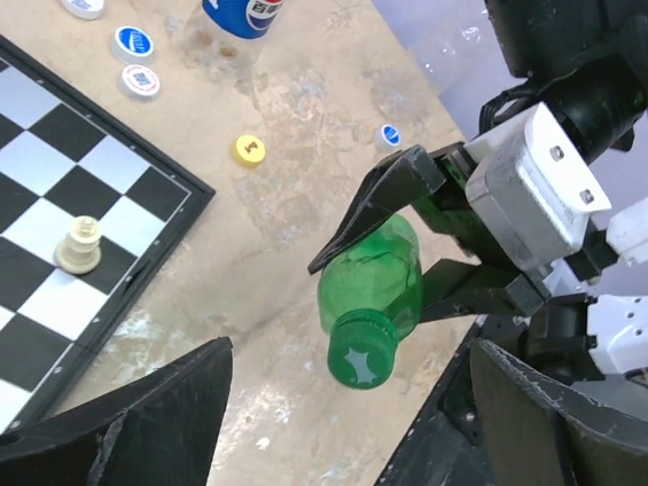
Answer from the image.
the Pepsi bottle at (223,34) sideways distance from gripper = 12.1 cm left
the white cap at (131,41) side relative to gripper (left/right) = Left
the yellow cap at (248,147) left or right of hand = Left
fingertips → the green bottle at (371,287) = 8.0 cm
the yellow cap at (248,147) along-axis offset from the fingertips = 29.2 cm
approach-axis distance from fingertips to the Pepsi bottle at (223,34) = 33.2 cm
